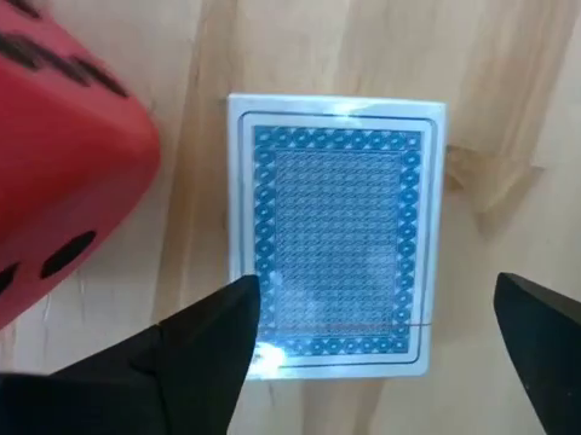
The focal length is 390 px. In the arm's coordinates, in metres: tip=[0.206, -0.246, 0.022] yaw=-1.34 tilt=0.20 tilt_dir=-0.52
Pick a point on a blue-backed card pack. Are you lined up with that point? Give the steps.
Blue-backed card pack: pixel (337, 230)
Going straight down, the gripper lands at: (369, 268)
Offset right in the image ≈ -0.011 m
Offset up in the image ≈ 0.013 m
Image right, in the arm's axes = (cos(yaw), sin(yaw)) = (cos(-1.34), sin(-1.34)) = (0.229, -0.973)
Image up, in the arm's axes = (-sin(yaw), cos(yaw)) = (0.973, 0.229)
Move = offset right × image right + offset up × image up = -0.011 × (0.229, -0.973) + 0.013 × (0.973, 0.229) = (0.010, 0.014) m
Target = tip + move = (0.206, -0.246) + (0.010, 0.014) = (0.216, -0.232) m
Distance to move = √(0.010² + 0.014²) = 0.017 m
Lined up (within 0.02 m)? 0.017 < 0.02, so yes
